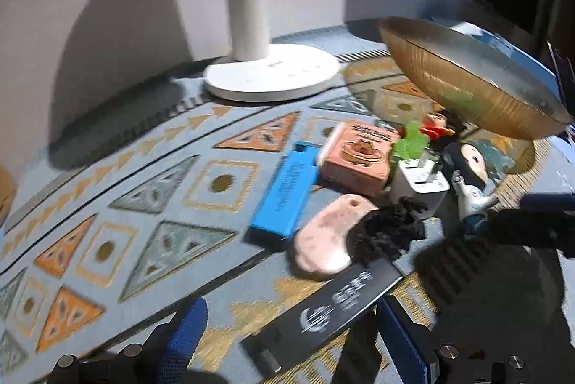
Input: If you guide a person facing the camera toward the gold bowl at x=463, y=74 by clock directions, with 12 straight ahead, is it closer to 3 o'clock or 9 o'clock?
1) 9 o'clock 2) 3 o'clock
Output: 1)
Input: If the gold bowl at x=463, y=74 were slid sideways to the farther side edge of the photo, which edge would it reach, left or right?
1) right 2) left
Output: 2)
